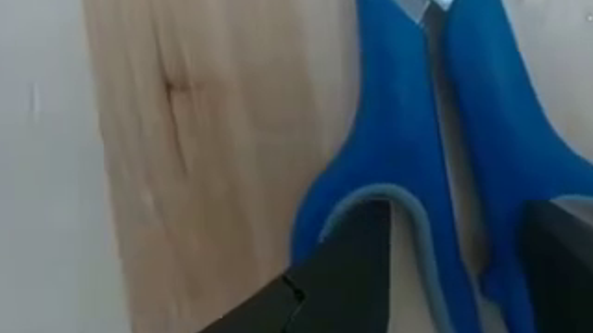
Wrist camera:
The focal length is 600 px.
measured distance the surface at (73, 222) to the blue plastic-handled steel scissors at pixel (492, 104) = 7.6 centimeters
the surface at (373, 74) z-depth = 10.1 centimeters
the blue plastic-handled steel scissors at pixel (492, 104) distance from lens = 9.8 centimeters
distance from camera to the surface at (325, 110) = 10.7 centimeters
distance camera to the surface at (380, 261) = 8.8 centimeters
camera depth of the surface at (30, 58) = 11.0 centimeters
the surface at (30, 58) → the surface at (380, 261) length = 6.9 centimeters
